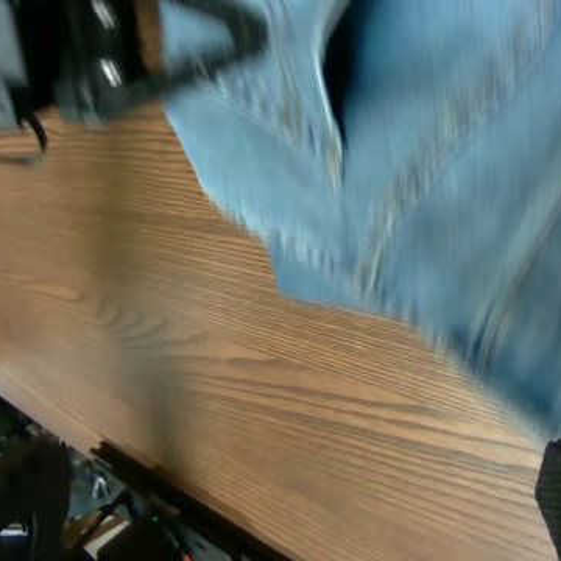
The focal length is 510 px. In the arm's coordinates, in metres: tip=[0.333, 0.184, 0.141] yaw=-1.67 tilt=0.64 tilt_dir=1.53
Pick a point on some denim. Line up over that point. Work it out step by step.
Denim: at (504, 186)
Where the gripper would land: (529, 230)
Gap right in the image ~ -0.013 m
Gap up in the image ~ 0.017 m
Image right, in the arm's axes = (cos(yaw), sin(yaw)) = (cos(-1.67), sin(-1.67)) = (-0.099, -0.995)
Image up, in the arm's axes = (-sin(yaw), cos(yaw)) = (0.995, -0.099)
Move = gap right * image right + gap up * image up = -0.013 * (-0.099, -0.995) + 0.017 * (0.995, -0.099) = (0.018, 0.011) m
Target = tip + move = (0.333, 0.184) + (0.018, 0.011) = (0.351, 0.195) m
Distance to move = sqrt(0.018**2 + 0.011**2) = 0.021 m
Lined up to begin with (within 0.02 m)? 0.021 >= 0.02, so no
